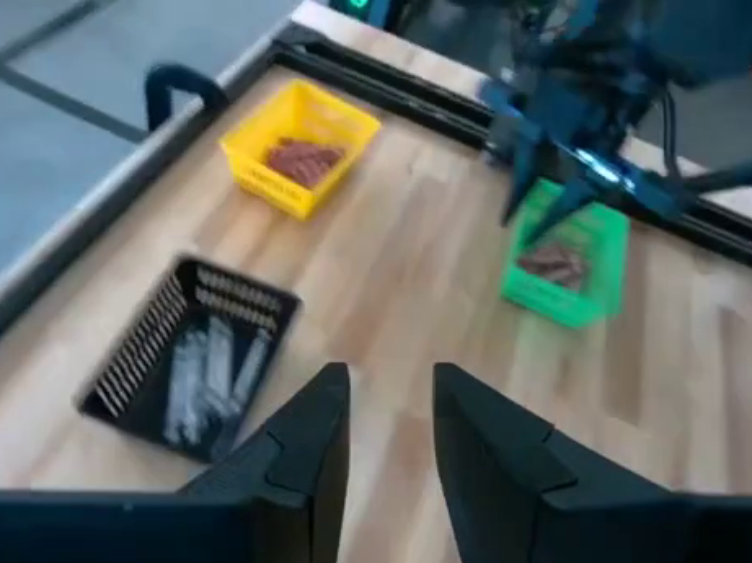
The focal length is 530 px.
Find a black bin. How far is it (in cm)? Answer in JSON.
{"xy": [201, 292], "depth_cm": 46.7}
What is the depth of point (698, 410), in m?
0.53
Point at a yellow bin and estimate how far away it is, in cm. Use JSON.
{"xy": [305, 115], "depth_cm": 62.7}
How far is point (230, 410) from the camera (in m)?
0.42
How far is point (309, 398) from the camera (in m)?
0.09
